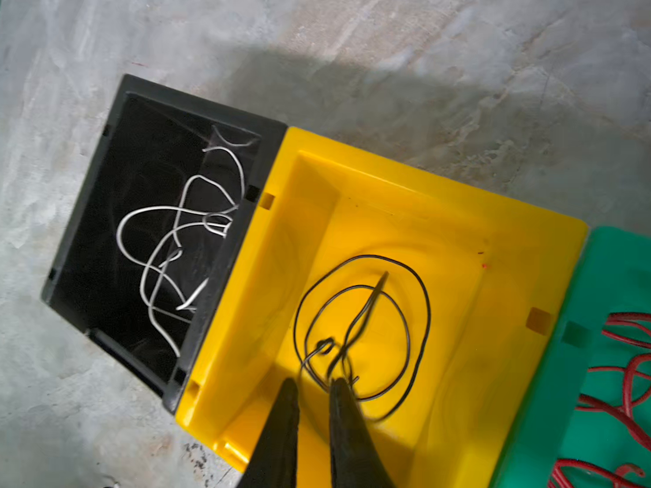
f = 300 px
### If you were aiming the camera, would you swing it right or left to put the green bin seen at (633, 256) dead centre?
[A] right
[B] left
A

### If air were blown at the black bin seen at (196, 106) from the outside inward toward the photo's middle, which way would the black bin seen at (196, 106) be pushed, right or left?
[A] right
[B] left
A

